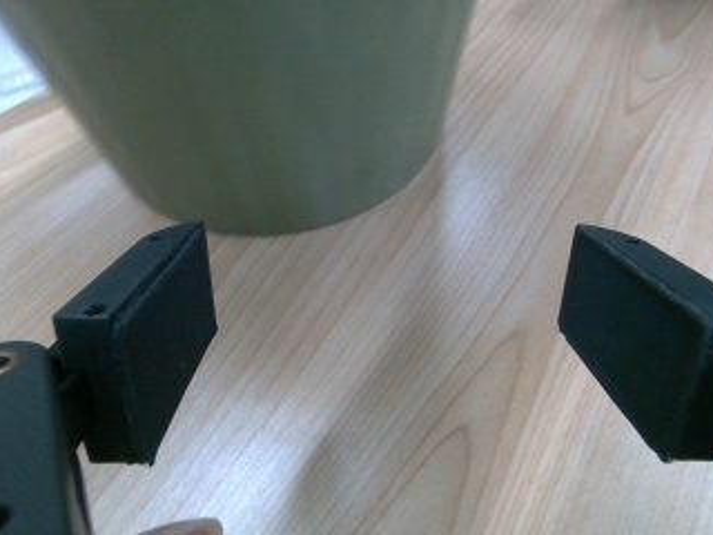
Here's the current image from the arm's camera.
camera proximity the bucket at <257, 110> vs the spot at <700, 382> ... the spot at <700, 382>
range to the spot at <272, 88> ... 138 mm
camera proximity the spot at <395, 491> vs the spot at <658, 431> ... the spot at <658, 431>
straight-line distance the bucket at <257, 110> to the spot at <272, 88> ... 10 mm
the spot at <304, 217> range from camera ... 191 mm
viewer distance to the spot at <667, 386> ... 78 mm
the spot at <174, 286> depth estimate ... 86 mm
